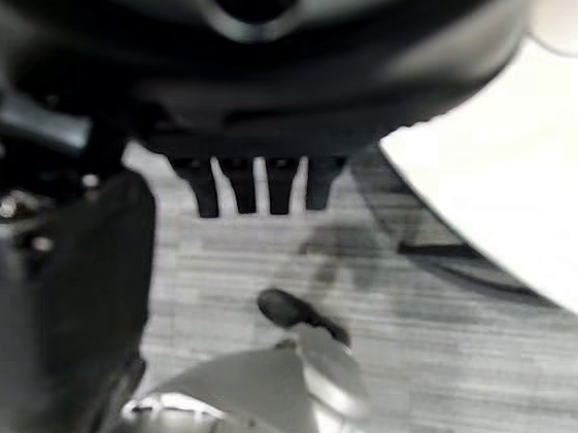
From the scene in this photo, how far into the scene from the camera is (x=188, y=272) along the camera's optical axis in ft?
2.20

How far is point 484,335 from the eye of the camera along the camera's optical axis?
55.8 cm

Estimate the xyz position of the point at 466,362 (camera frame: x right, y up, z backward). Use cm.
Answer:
(31.3, -26.0, -56.2)

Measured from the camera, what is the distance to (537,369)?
546 mm

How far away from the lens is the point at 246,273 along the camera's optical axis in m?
0.64

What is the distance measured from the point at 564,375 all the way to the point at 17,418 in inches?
29.27

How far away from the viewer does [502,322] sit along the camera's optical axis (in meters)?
0.55

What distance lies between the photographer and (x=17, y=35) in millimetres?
45

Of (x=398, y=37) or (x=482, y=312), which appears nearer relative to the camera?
(x=398, y=37)

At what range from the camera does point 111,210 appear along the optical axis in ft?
0.20

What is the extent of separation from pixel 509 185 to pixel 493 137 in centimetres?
2.9

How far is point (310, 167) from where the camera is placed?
0.382 feet

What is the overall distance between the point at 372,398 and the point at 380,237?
306 millimetres

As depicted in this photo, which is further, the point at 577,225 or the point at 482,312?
the point at 482,312

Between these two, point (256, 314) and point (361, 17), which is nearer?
point (361, 17)

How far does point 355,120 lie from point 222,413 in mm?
131

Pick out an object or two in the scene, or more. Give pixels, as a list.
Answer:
- white round table [501,191]

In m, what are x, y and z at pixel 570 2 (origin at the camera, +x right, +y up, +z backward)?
(0.159, 0.121, -0.182)
